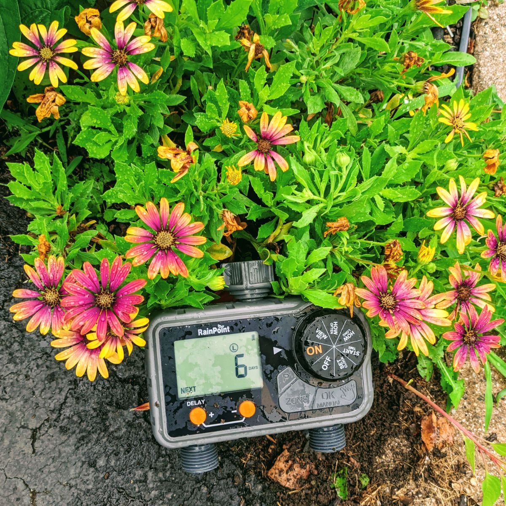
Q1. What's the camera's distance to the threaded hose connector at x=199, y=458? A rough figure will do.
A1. About 500 mm.

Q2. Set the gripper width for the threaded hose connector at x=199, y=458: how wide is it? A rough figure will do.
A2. About 27 mm.

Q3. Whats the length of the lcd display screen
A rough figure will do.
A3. About 61 mm.

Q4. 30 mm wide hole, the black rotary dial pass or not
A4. Nope.

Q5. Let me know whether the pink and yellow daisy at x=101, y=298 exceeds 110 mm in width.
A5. Nope.

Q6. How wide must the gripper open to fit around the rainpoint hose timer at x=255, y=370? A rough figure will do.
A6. About 162 mm.

